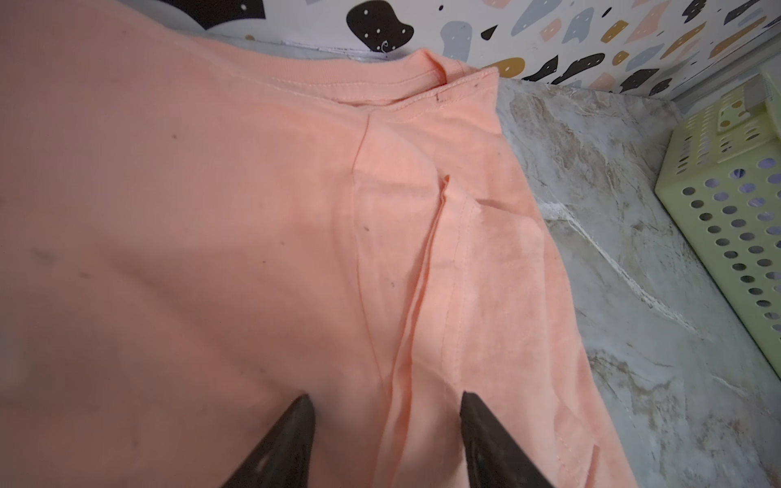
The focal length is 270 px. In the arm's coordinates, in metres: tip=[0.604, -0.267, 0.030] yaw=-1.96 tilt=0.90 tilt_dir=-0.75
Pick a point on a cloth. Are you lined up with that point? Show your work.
Cloth: pixel (272, 229)
Where the gripper would land if lowered straight down: (374, 411)
Gap right in the picture: about -0.043 m
Gap up in the picture: about 0.062 m
Picture right, in the arm's axes = (cos(yaw), sin(yaw)) = (cos(-1.96), sin(-1.96)) = (-0.379, -0.925)
Picture up, in the arm's axes = (-sin(yaw), cos(yaw)) = (0.925, -0.379)
Move = gap right * picture right + gap up * picture up = -0.043 * (-0.379, -0.925) + 0.062 * (0.925, -0.379) = (0.074, 0.016) m
New position = tip + move = (0.604, -0.267) + (0.074, 0.016) = (0.678, -0.251) m
Distance to move = sqrt(0.074^2 + 0.016^2) = 0.076 m
Lined up (within 0.02 m)? 0.076 >= 0.02, so no
